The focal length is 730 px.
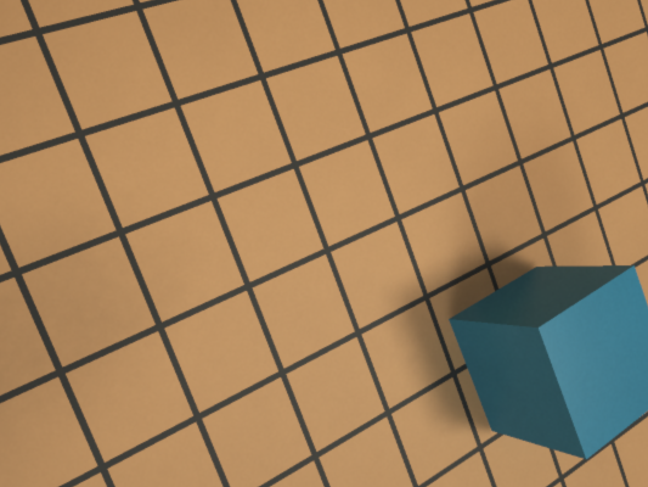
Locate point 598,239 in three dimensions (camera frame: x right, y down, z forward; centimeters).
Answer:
(7.6, -0.1, 20.0)

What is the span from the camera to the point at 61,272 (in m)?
0.138

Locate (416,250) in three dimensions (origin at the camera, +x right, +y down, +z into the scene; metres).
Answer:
(0.022, 0.002, 0.174)

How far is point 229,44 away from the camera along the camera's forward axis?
0.155 metres

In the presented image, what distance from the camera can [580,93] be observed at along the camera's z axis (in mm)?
199

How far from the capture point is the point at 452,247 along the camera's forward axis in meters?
0.178

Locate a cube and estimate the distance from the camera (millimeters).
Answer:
(564, 356), 152 millimeters

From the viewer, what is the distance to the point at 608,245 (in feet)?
0.661

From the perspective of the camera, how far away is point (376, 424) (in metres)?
0.167

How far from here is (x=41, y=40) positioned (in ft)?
0.453

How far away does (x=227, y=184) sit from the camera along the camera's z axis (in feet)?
0.503
